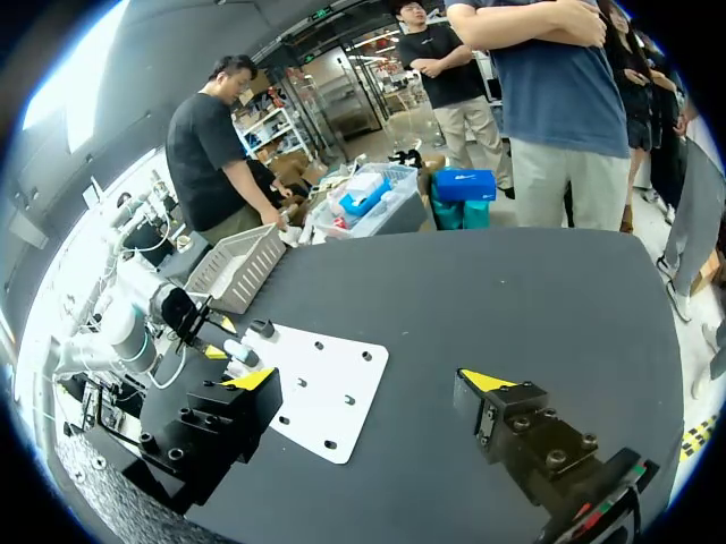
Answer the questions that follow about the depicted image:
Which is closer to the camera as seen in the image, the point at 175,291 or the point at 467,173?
the point at 175,291

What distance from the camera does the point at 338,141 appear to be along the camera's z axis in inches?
133.67

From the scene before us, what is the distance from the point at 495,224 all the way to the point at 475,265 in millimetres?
1339

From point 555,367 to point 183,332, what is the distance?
0.551 metres

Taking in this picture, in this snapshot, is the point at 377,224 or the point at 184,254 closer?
the point at 377,224

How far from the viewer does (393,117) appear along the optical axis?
4285 mm

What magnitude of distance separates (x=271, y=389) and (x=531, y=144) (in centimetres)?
66.3

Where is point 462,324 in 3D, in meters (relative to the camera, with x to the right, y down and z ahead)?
(0.118, 0.050, 0.281)

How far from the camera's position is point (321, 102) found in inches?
115.87

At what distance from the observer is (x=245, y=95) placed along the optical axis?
2.435 meters

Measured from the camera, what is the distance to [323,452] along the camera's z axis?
225mm

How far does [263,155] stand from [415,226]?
3.558 m

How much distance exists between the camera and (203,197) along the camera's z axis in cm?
73.4

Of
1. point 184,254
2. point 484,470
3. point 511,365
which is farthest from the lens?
point 184,254

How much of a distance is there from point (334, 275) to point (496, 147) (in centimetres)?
157.1

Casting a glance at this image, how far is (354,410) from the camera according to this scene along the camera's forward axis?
25.1cm

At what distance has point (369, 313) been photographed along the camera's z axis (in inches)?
13.93

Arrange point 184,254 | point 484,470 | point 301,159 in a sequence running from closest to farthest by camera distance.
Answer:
point 484,470 → point 184,254 → point 301,159

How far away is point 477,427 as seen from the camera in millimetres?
73

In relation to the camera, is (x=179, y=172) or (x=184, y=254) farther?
(x=184, y=254)

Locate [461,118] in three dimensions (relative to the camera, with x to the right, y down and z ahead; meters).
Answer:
(0.600, -1.074, 1.186)

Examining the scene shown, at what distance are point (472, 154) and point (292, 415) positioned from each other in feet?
9.436

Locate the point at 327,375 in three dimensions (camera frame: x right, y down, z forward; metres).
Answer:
(-0.054, 0.121, 0.297)
